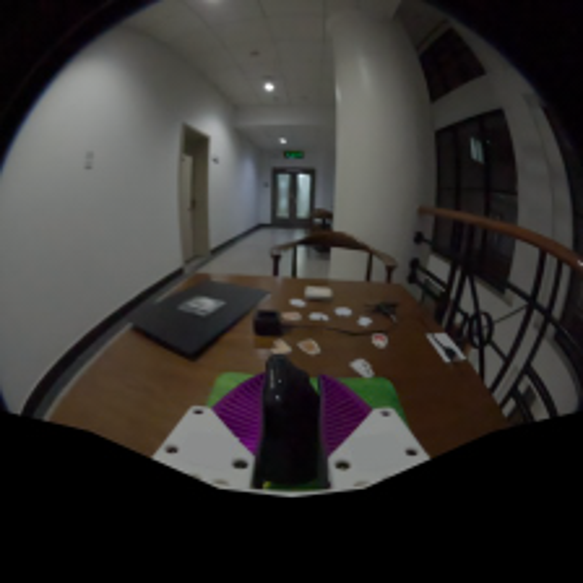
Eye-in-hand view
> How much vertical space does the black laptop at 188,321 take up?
0.017 m
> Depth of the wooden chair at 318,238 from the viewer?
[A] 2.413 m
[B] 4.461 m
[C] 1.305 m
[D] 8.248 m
[C]
